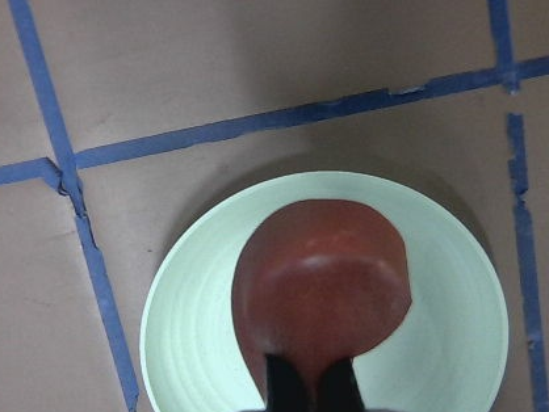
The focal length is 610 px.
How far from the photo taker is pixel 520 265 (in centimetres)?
35.4

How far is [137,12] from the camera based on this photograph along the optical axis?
0.31 meters

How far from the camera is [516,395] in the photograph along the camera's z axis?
14.86 inches

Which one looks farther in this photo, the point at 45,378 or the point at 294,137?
the point at 45,378

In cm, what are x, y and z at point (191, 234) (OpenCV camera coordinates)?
(-4.3, 1.4, 31.3)

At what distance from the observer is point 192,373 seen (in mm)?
355

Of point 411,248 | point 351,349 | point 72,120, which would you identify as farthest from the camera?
point 411,248

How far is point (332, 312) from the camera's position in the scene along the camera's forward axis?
156mm

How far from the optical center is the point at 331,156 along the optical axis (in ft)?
1.09

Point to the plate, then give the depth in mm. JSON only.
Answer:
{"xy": [188, 311], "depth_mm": 346}

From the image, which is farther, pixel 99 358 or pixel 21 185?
pixel 99 358

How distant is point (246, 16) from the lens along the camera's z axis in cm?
30.8

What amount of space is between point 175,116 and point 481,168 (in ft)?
0.56

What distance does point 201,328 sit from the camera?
35.1cm

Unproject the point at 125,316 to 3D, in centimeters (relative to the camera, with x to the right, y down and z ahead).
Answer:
(-8.6, 6.4, 35.3)

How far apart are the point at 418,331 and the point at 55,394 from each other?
8.52 inches

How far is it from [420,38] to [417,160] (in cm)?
6.5

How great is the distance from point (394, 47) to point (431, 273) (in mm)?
126
